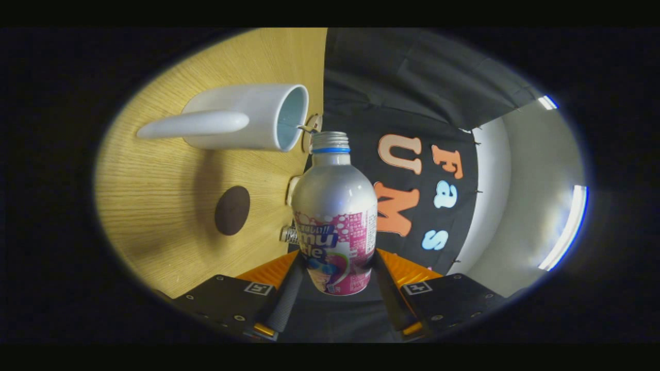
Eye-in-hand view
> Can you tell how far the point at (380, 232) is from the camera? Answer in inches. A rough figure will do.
Roughly 35 in from the viewpoint.
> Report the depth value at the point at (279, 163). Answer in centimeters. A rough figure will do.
That's 43 cm.
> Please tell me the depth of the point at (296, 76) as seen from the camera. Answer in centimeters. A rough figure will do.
About 29 cm.
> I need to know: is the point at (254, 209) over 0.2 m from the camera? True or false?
True
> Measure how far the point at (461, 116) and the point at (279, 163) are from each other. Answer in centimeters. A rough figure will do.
It comes to 96 cm.
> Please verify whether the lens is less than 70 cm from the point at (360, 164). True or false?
False
